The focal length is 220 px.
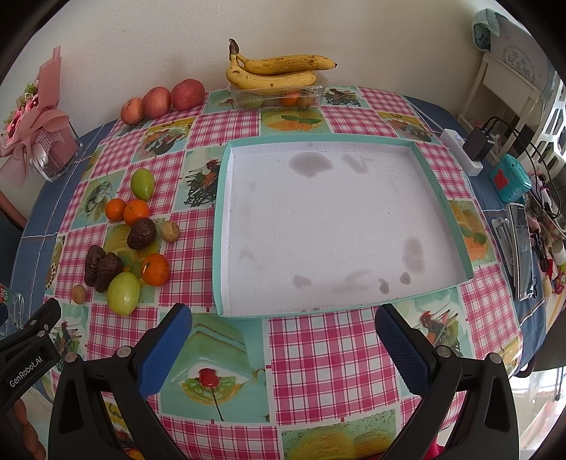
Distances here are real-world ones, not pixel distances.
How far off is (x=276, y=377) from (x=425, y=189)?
31.7cm

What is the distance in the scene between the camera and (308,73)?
323 millimetres

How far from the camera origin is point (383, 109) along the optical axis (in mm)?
381

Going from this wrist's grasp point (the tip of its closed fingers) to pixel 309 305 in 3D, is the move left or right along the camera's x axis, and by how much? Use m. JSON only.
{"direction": "right", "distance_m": 0.026}

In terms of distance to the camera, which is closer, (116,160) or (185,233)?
(185,233)

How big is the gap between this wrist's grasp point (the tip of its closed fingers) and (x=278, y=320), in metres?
0.08

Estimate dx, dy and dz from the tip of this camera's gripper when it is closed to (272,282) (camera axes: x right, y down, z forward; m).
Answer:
(-0.011, 0.003, 0.089)

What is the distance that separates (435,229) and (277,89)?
338 millimetres

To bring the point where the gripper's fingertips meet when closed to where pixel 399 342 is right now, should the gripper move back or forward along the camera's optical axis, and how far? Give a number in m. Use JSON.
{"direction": "back", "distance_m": 0.055}

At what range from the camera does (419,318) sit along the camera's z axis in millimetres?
195

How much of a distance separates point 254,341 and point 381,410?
0.493 ft

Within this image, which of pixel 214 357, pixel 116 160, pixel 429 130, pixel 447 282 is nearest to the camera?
pixel 214 357

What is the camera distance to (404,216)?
249 millimetres

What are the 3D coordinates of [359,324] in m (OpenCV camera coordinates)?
(0.078, 0.081, 0.198)

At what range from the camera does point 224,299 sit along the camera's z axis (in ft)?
0.68

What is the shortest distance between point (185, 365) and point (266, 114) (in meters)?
0.41

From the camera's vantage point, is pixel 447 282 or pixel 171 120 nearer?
pixel 447 282

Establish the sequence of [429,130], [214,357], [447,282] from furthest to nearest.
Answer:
[429,130], [447,282], [214,357]

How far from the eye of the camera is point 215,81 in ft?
1.33

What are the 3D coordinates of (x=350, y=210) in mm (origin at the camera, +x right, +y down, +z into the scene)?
(83, -40, 253)

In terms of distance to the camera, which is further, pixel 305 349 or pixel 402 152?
pixel 402 152

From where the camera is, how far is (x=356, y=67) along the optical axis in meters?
0.38

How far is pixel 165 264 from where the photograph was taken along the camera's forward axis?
20.9cm

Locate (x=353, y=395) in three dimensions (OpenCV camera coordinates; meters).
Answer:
(0.068, 0.146, 0.163)

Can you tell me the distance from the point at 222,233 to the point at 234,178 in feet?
0.29

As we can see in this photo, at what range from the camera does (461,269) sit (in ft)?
0.68

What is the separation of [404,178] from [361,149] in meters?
0.08
